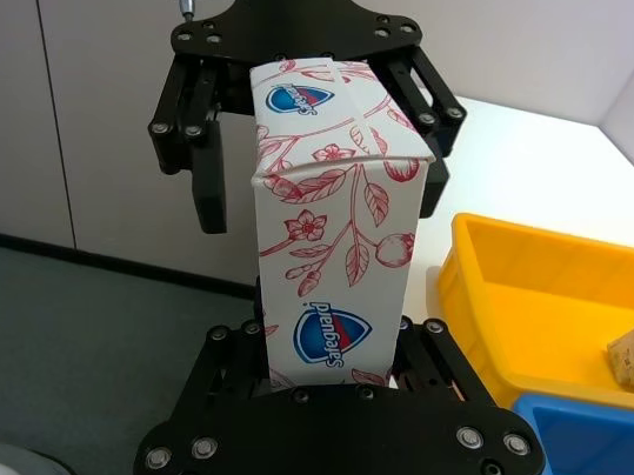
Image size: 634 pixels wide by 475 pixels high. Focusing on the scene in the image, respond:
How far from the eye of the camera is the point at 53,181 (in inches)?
38.54

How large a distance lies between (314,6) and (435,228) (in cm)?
36.3

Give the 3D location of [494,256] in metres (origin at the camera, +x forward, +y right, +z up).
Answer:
(0.419, 0.160, -0.018)

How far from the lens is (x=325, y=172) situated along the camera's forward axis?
0.097 meters

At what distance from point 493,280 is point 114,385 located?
0.783 metres

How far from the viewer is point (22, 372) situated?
91.0 centimetres

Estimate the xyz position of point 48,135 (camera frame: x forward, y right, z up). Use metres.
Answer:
(0.904, -0.535, 0.203)

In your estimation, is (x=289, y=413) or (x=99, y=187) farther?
(x=99, y=187)

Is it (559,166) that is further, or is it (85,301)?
(85,301)

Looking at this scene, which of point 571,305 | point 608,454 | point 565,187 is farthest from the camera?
point 565,187

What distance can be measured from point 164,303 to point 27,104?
503 mm

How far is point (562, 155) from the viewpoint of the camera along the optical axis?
703 millimetres

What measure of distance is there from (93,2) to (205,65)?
73.1 centimetres

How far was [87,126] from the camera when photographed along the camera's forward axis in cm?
87.9

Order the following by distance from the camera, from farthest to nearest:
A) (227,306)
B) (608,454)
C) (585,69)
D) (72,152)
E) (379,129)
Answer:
(227,306) > (72,152) > (585,69) > (608,454) > (379,129)

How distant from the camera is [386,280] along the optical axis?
0.118 m

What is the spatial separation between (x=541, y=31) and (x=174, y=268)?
894 millimetres

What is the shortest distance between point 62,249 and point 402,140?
3.916 ft

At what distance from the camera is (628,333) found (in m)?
0.381

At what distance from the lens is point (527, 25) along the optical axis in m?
0.739

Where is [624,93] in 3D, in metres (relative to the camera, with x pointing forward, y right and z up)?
(0.786, 0.522, 0.245)

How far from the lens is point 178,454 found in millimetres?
104

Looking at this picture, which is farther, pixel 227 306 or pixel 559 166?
pixel 227 306
